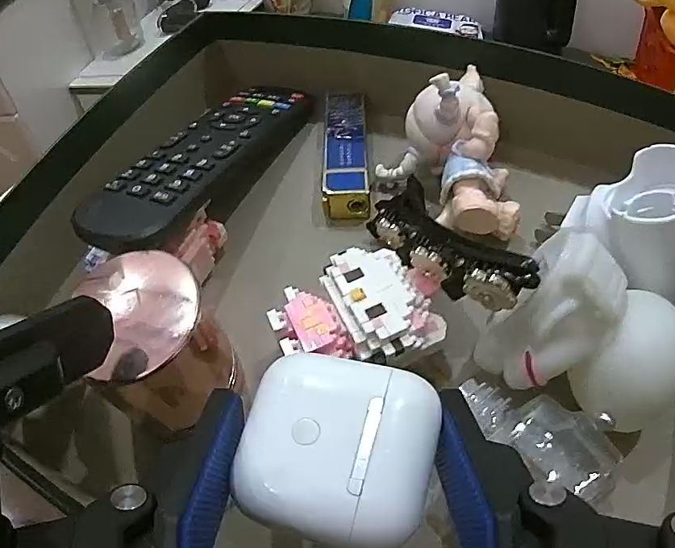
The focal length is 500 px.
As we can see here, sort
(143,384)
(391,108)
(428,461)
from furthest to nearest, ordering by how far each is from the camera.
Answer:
(391,108)
(143,384)
(428,461)

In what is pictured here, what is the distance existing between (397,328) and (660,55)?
2.754ft

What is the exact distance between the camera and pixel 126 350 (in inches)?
4.97

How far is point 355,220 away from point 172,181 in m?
0.080

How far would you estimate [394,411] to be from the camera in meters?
0.100

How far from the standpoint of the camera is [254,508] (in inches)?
3.73

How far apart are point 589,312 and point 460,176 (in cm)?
7.6

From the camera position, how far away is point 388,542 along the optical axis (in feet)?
0.292

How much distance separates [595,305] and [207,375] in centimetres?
11.5

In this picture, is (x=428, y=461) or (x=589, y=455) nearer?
(x=428, y=461)

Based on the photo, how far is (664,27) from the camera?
0.623m

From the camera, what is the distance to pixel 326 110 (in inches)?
9.51

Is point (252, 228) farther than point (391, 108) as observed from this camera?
No

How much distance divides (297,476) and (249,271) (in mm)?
120

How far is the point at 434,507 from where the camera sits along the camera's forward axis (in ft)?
0.470

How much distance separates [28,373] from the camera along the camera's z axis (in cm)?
8.5

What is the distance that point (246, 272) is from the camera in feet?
0.665

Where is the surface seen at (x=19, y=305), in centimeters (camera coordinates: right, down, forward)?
(-13.7, 1.3, 18.4)

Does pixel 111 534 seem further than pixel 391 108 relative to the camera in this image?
No

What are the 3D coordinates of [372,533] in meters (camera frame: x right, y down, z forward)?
(0.007, 0.051, 0.088)

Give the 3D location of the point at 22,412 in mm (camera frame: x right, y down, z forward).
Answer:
(-63, 28, 83)

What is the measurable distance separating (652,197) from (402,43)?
0.135 m

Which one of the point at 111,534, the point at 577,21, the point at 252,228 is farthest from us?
the point at 577,21
